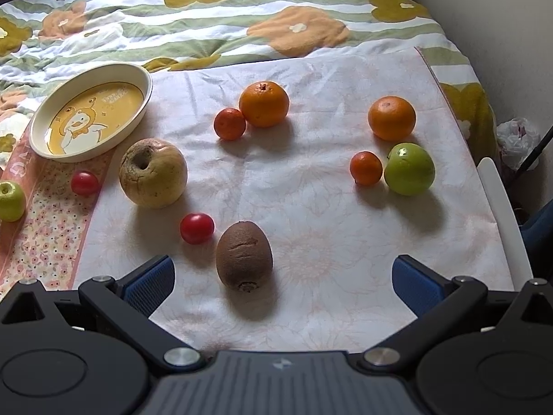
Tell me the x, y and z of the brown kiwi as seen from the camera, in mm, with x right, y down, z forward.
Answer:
[-30, 65, 281]
